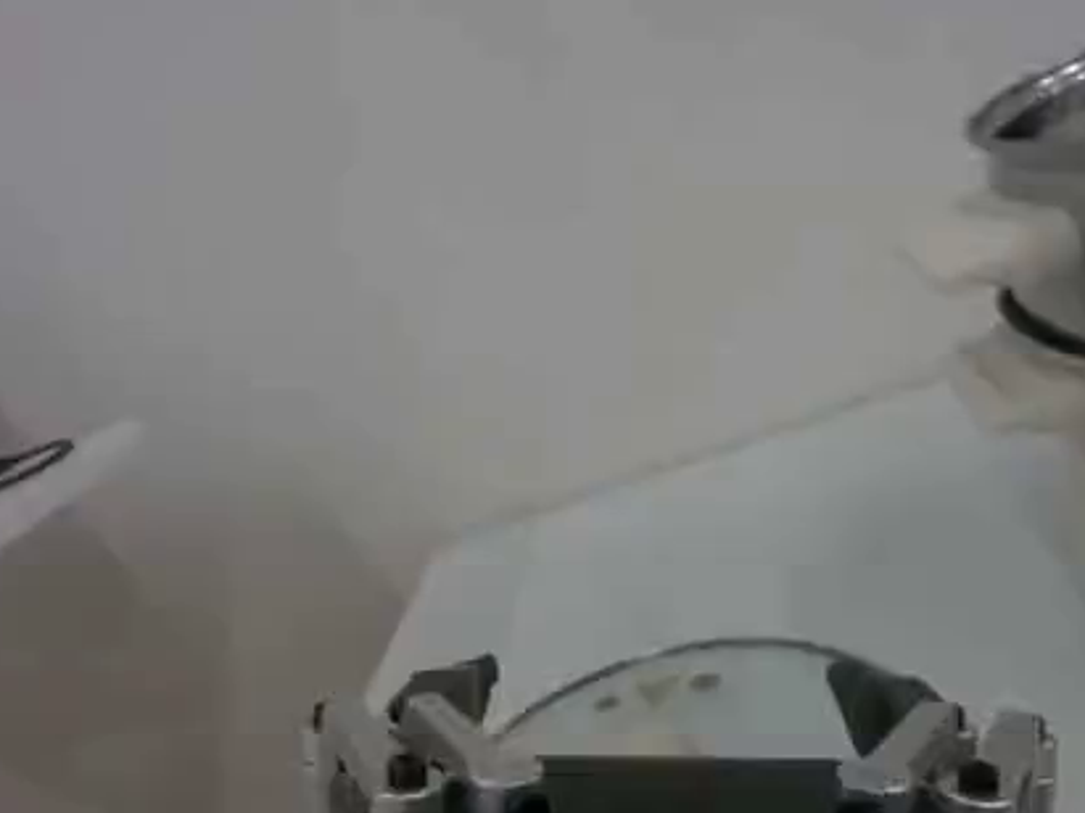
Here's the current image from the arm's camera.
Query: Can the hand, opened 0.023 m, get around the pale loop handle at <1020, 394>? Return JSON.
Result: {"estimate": false}
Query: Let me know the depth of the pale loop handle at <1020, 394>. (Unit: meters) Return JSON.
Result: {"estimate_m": 0.323}
